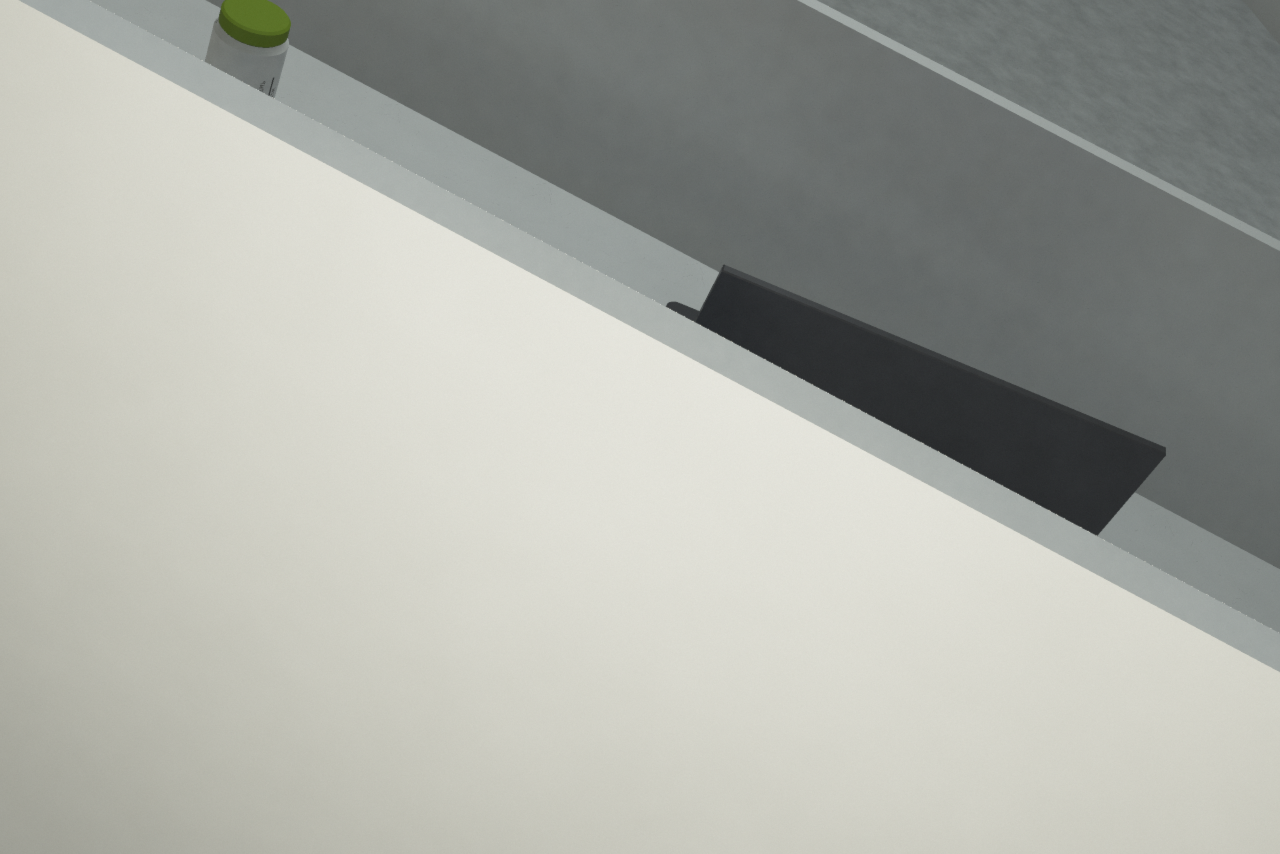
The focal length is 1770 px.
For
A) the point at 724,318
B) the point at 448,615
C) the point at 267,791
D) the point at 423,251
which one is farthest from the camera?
the point at 724,318

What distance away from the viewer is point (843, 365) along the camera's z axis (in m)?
1.27

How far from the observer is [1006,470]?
1.31m

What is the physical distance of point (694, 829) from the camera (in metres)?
0.69

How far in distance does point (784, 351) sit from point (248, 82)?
0.50 m

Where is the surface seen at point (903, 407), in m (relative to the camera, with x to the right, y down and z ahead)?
(0.192, -0.014, 1.285)

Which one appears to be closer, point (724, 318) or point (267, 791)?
point (267, 791)

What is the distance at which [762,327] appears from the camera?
126.1cm

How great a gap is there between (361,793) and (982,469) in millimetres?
685

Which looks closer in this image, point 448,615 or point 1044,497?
point 448,615

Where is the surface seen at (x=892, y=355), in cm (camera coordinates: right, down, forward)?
(17.9, -5.1, 125.4)

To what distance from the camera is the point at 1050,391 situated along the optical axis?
5.663ft

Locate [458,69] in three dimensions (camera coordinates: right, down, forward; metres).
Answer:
(-0.180, -0.354, 1.752)

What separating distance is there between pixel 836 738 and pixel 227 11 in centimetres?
96.6

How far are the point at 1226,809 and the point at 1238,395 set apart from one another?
113.1 centimetres

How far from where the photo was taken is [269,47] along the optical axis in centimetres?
141.5

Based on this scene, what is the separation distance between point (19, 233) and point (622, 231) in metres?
1.02

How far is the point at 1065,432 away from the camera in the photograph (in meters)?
1.27

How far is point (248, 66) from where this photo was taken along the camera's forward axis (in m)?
1.42

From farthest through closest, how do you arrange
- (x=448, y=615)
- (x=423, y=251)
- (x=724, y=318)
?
(x=724, y=318), (x=448, y=615), (x=423, y=251)

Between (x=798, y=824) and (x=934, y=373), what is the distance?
63.1 cm

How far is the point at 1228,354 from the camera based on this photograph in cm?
164.5
